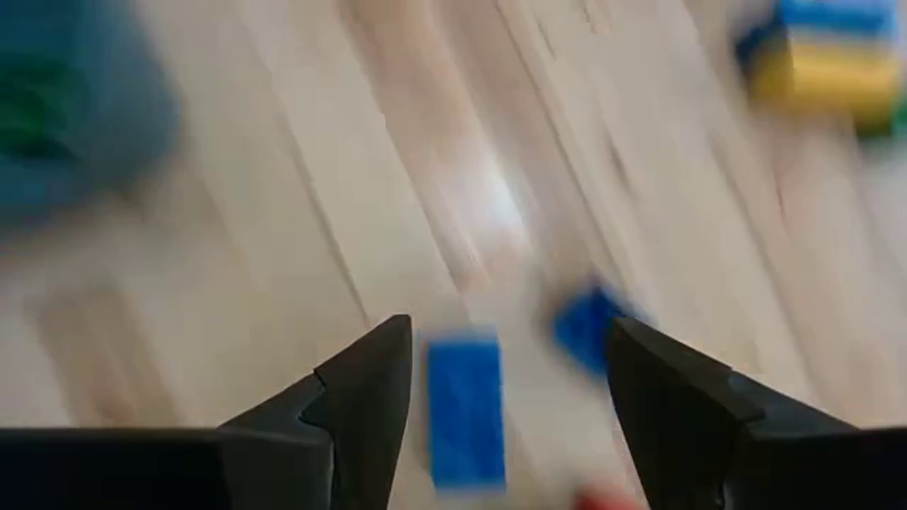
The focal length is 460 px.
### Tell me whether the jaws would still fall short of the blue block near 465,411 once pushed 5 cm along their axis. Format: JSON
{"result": true}

